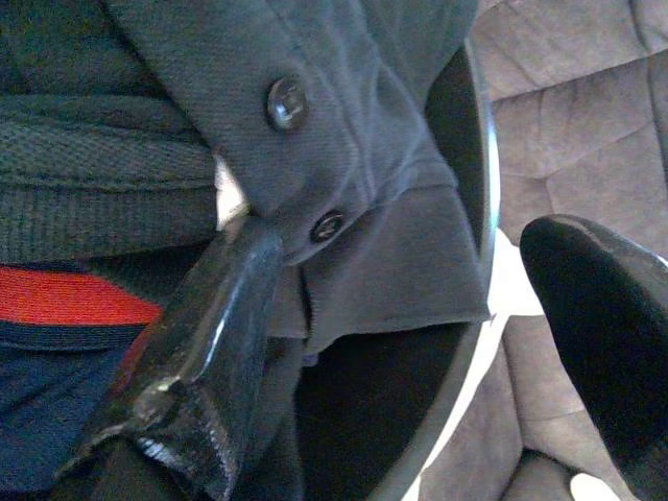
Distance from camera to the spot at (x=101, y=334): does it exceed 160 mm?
No.
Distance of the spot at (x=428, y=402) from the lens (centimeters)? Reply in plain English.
The distance from the camera to the spot at (x=428, y=402) is 16.4 cm.
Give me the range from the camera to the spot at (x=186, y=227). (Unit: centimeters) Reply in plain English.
In camera coordinates, the spot at (x=186, y=227) has a depth of 8.5 cm.
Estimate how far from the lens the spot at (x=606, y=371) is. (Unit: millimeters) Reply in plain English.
The camera is separated from the spot at (x=606, y=371) by 72 mm.
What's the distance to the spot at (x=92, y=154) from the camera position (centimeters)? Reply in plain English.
The spot at (x=92, y=154) appears at a camera distance of 7.4 cm.
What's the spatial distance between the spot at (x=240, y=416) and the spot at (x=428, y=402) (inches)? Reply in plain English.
distance from the spot at (x=240, y=416) to the spot at (x=428, y=402) is roughly 4.5 in
